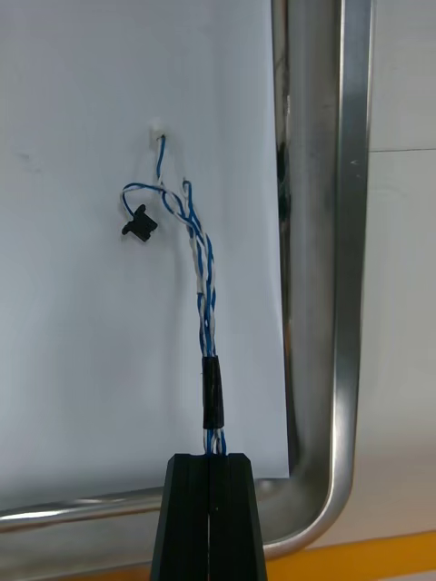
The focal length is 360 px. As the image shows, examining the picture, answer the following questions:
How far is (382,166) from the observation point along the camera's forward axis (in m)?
0.154

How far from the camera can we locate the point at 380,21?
0.139 metres

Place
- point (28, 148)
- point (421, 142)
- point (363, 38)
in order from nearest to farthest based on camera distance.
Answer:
point (363, 38) → point (28, 148) → point (421, 142)

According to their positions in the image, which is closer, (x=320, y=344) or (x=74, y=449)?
(x=320, y=344)

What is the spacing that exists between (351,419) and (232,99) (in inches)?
5.35

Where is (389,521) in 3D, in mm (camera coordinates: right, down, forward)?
(105, 136, 208)

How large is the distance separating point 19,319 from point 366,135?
15.0 cm

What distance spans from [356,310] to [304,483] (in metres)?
0.093

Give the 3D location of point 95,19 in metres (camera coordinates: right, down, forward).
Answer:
(-0.041, -0.096, 0.125)

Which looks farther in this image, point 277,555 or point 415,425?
point 415,425

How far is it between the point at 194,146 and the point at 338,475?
0.149 m

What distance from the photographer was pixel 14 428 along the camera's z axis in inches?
6.33

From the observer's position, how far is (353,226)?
0.126m

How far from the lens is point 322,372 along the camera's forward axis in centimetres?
14.5

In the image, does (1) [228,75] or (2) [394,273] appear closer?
(1) [228,75]

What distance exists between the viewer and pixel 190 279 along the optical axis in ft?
0.504

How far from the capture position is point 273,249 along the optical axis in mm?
155

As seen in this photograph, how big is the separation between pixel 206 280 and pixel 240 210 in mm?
33

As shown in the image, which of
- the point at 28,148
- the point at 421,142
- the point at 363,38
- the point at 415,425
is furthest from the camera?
the point at 415,425

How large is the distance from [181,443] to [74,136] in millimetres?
143

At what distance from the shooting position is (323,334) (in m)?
0.140

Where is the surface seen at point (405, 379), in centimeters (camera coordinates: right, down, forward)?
(10.1, 4.7, 18.5)

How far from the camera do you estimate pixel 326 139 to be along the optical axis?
0.124 m
